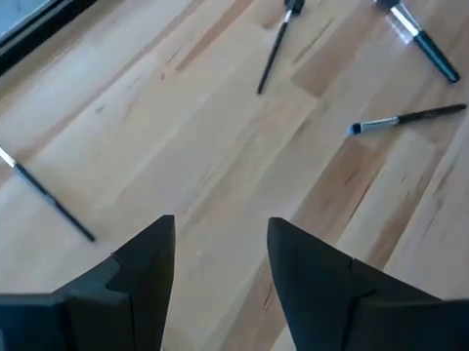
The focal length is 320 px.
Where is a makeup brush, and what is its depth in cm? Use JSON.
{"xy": [362, 127], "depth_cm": 32.0}
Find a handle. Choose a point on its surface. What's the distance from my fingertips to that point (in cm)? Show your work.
Where the fingertips would meet: at (228, 233), depth ≈ 11.0 cm
Handle: at (423, 39), depth ≈ 35.8 cm
Forward = object depth - fingertip depth = 35.8 - 11.0 = 24.8 cm
Right of the fingertips ≈ 24.7 cm
Down from the fingertips ≈ -17.9 cm
Distance = √(forward² + right² + down²) = √(24.8² + 24.7² + (-17.9)²) = 39.3 cm
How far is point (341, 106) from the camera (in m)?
0.331
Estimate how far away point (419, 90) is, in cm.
34.3
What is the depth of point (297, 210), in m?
0.289
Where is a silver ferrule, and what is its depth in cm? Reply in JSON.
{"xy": [402, 14], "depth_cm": 37.3}
